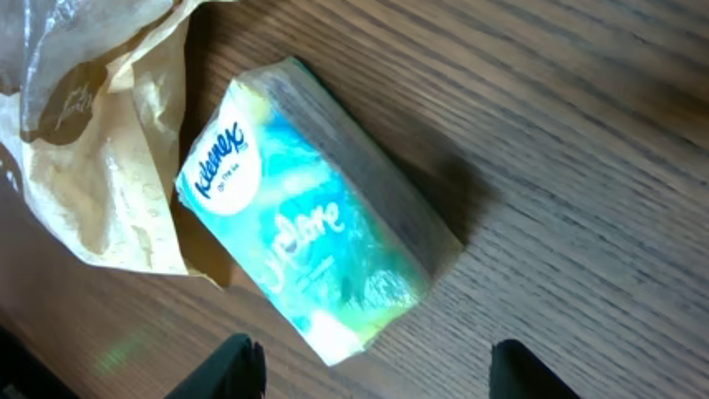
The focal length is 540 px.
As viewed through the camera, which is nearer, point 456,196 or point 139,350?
point 456,196

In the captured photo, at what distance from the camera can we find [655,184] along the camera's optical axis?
115mm

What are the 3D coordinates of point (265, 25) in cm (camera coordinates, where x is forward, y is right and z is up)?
(15.6, -2.6, 5.1)

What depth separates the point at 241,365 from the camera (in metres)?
0.085

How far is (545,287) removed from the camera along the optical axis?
14.1 cm

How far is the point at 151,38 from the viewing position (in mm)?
118

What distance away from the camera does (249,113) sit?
0.139m

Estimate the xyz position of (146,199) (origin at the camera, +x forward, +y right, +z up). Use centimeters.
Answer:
(17.0, -6.4, 0.0)

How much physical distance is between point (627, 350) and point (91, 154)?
153 mm

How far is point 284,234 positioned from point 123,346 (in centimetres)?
19.4

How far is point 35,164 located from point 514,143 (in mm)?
120

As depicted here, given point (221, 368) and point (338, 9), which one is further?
point (338, 9)

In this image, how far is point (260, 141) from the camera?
139 mm

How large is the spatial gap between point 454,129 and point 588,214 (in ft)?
0.127

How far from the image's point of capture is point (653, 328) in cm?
13.0

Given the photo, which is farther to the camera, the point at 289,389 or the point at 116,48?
the point at 289,389

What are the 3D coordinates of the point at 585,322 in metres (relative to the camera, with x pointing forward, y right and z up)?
(0.139, 0.061, -0.032)

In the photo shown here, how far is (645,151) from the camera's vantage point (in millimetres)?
113

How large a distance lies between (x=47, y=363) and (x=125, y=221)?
0.257m

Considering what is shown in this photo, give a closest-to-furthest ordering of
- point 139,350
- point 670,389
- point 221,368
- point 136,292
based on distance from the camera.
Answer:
point 221,368, point 670,389, point 136,292, point 139,350

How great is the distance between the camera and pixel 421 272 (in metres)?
0.131

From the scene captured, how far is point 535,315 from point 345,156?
0.223 ft

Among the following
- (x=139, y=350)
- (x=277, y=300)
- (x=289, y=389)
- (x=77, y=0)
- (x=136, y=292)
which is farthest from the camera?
(x=139, y=350)
